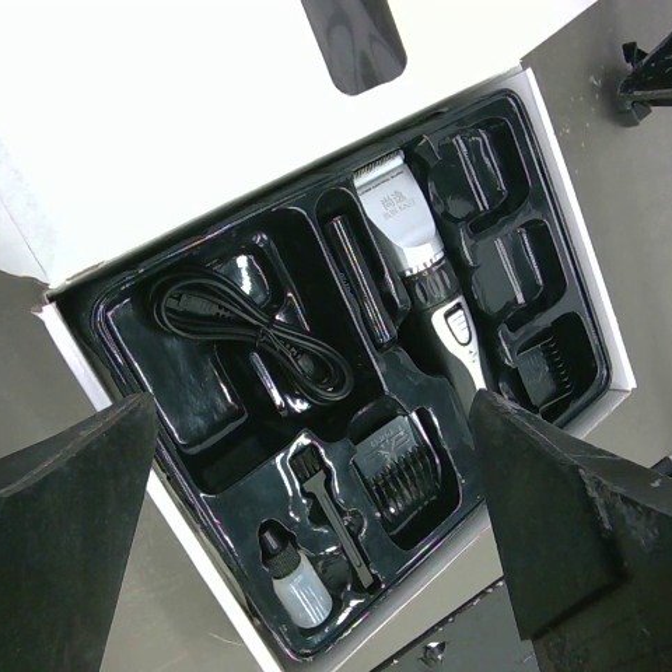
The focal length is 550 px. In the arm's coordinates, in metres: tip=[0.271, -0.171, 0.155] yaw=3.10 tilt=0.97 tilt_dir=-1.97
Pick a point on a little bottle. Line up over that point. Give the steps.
Little bottle: pixel (290, 588)
Where the gripper would land: (192, 380)
Offset right in the image ≈ 0.035 m
Offset up in the image ≈ -0.094 m
Image right, in the arm's axes = (cos(yaw), sin(yaw)) = (cos(3.10), sin(3.10)) = (-0.999, 0.042)
Image up, in the arm's axes = (-sin(yaw), cos(yaw)) = (-0.042, -0.999)
Move = offset right × image right + offset up × image up = 0.035 × (-0.999, 0.042) + (-0.094) × (-0.042, -0.999) = (-0.031, 0.095) m
Goal = tip + move = (0.271, -0.171) + (-0.031, 0.095) = (0.240, -0.076) m
Length of the move = √((-0.031)² + 0.095²) = 0.100 m
Lined up before the move (within 0.02 m)? 0.100 ≥ 0.02, so no
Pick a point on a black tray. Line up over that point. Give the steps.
Black tray: pixel (189, 413)
Where the gripper would land: (192, 380)
Offset right in the image ≈ -0.001 m
Offset up in the image ≈ -0.017 m
Image right, in the arm's axes = (cos(yaw), sin(yaw)) = (cos(3.10), sin(3.10)) = (-0.999, 0.042)
Image up, in the arm's axes = (-sin(yaw), cos(yaw)) = (-0.042, -0.999)
Move = offset right × image right + offset up × image up = -0.001 × (-0.999, 0.042) + (-0.017) × (-0.042, -0.999) = (0.002, 0.017) m
Goal = tip + move = (0.271, -0.171) + (0.002, 0.017) = (0.273, -0.154) m
Length of the move = √(0.002² + 0.017²) = 0.017 m
Lined up before the move (within 0.02 m)? 0.017 < 0.02, so yes
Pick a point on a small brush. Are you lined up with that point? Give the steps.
Small brush: pixel (328, 511)
Where the gripper would land: (192, 380)
Offset right in the image ≈ 0.055 m
Offset up in the image ≈ -0.061 m
Image right, in the arm's axes = (cos(yaw), sin(yaw)) = (cos(3.10), sin(3.10)) = (-0.999, 0.042)
Image up, in the arm's axes = (-sin(yaw), cos(yaw)) = (-0.042, -0.999)
Move = offset right × image right + offset up × image up = 0.055 × (-0.999, 0.042) + (-0.061) × (-0.042, -0.999) = (-0.052, 0.063) m
Goal = tip + move = (0.271, -0.171) + (-0.052, 0.063) = (0.219, -0.108) m
Length of the move = √((-0.052)² + 0.063²) = 0.082 m
Lined up (within 0.02 m)? 0.082 ≥ 0.02, so no
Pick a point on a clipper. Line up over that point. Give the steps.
Clipper: pixel (413, 266)
Where the gripper would land: (192, 380)
Offset right in the image ≈ 0.102 m
Offset up in the image ≈ 0.056 m
Image right, in the arm's axes = (cos(yaw), sin(yaw)) = (cos(3.10), sin(3.10)) = (-0.999, 0.042)
Image up, in the arm's axes = (-sin(yaw), cos(yaw)) = (-0.042, -0.999)
Move = offset right × image right + offset up × image up = 0.102 × (-0.999, 0.042) + 0.056 × (-0.042, -0.999) = (-0.104, -0.052) m
Goal = tip + move = (0.271, -0.171) + (-0.104, -0.052) = (0.167, -0.223) m
Length of the move = √((-0.104)² + (-0.052)²) = 0.116 m
Lined up before the move (within 0.02 m)? 0.116 ≥ 0.02, so no
